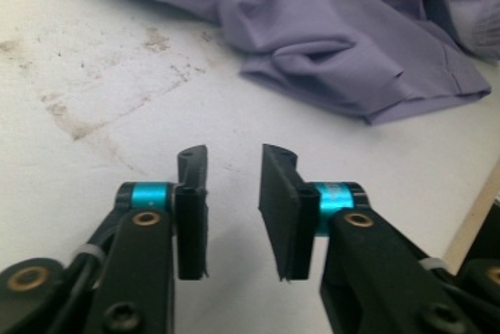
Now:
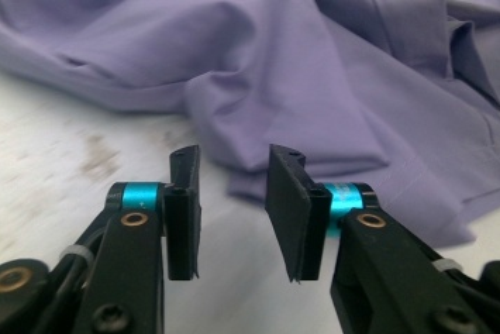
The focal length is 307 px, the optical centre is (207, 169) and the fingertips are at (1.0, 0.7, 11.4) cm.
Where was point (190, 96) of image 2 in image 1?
[221, 3]
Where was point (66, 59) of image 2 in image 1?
out of view
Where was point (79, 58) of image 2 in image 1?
out of view
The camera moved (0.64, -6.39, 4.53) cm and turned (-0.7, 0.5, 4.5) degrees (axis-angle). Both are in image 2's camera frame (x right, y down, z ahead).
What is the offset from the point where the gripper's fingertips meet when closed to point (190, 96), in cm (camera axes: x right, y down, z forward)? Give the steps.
Match in image 1: (221, 3)
Lens distortion: small
Without the rotation = (221, 3) rotated by (0.7, -0.5, -4.5) degrees = (205, -2)
Disparity in y = -2 − 96 = -98 px
Pixels from centre = -2 − 169 = -171 px
Depth = (focal length × move down − pixels from centre × move ahead) / disparity = (307 × (-6.39) − (-171) × 4.53) / (-98) = (-1961.73 − (-774.63)) / (-98) = -1187.1 / (-98) = 12.1 cm
Right of the camera = (x − centre x) × depth / focal length = (190 − 207) × 12.1 / 307 = -0.7 cm
Down from the camera = (y − centre y) × depth / focal length = (96 − 169) × 12.1 / 307 = -2.9 cm
From the fingertips = (right, down, depth) − fingertips = (-0.7, -2.9, 12.1) − (1.0, 0.7, 11.4) = (-1.7, -3.6, 0.7) cm
Would closing now pinch that exact spot? no
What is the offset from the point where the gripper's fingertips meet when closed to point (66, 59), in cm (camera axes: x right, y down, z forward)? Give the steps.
Match in image 1: out of view, so can't triangulate
Depth ≈ 12.6 cm
Right of the camera = (x − centre x) × depth / focal length = (66 − 207) × 12.6 / 307 = -5.8 cm
Down from the camera = (y − centre y) × depth / focal length = (59 − 169) × 12.6 / 307 = -4.5 cm
From the fingertips = (right, down, depth) − fingertips = (-5.8, -4.5, 12.6) − (1.0, 0.7, 11.4) = (-6.8, -5.2, 1.2) cm
Would closing now pinch that exact spot? no
